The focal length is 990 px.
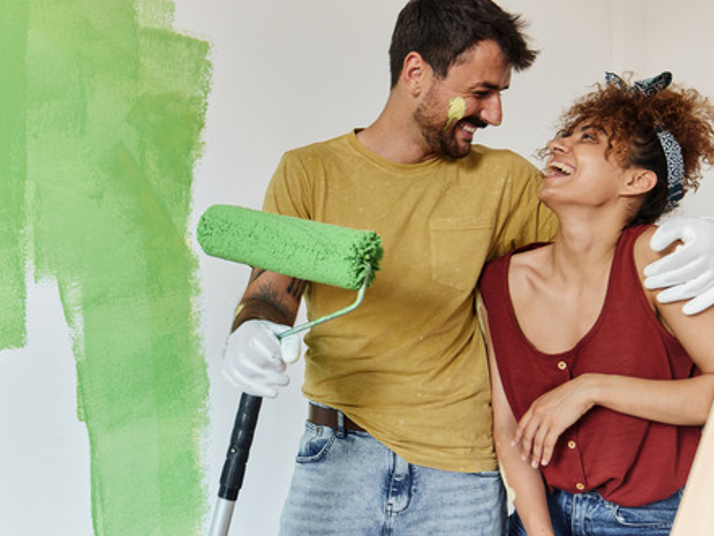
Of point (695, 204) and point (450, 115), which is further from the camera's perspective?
point (695, 204)

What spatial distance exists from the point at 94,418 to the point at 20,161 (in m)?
0.47

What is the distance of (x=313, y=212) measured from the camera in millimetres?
1489

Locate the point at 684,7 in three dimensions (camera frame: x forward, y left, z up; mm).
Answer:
(2299, -736, 589)

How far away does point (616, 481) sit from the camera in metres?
1.33

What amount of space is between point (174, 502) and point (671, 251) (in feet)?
3.30

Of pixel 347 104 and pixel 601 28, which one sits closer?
pixel 347 104

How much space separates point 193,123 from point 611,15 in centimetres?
114

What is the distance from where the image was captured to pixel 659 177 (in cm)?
141

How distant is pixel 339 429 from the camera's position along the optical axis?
145 cm

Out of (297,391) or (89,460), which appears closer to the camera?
(89,460)

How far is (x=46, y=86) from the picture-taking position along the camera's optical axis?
1657 millimetres

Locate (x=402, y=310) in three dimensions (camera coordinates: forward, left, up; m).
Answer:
(1.47, -0.07, -0.06)

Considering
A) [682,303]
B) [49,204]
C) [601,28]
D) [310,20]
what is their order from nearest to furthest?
[682,303]
[49,204]
[310,20]
[601,28]

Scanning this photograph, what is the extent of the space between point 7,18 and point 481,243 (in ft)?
2.84

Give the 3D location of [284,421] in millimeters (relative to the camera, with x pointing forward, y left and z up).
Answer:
(2009, 148, -312)

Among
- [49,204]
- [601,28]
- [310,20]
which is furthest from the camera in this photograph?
[601,28]

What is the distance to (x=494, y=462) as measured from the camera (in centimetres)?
145

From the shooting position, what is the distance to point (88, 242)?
171 cm

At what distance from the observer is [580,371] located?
4.53 feet

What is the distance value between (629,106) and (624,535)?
0.58 metres

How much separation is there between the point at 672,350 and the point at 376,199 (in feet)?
1.53

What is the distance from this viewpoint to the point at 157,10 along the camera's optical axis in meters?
1.78
